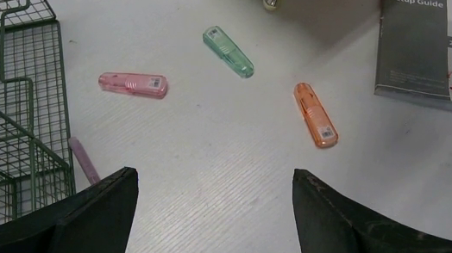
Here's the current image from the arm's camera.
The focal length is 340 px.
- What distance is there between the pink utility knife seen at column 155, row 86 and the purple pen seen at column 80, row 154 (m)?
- ~0.117m.
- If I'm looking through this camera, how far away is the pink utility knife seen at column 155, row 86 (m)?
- ~0.411m.
